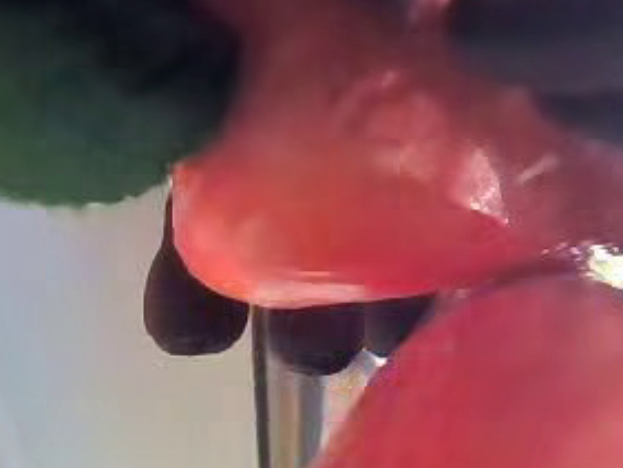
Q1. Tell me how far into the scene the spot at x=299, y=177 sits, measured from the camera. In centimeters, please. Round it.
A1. 9 centimeters.

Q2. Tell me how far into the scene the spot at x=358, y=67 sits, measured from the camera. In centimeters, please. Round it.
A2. 9 centimeters.

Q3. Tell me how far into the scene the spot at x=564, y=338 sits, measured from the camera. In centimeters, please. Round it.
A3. 8 centimeters.

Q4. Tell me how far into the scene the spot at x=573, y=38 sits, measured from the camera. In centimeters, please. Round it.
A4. 7 centimeters.

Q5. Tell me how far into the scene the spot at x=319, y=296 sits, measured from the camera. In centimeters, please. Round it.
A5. 10 centimeters.

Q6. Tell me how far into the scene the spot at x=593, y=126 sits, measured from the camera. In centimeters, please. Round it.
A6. 8 centimeters.

